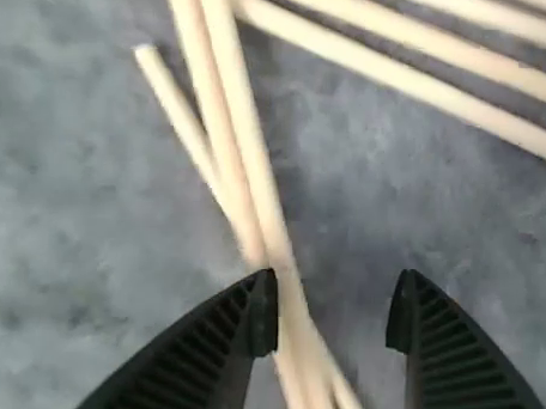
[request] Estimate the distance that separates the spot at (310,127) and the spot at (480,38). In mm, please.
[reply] Around 47 millimeters
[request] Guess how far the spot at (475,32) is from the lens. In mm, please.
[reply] Around 130 millimeters
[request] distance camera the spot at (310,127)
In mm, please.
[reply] Around 133 millimeters
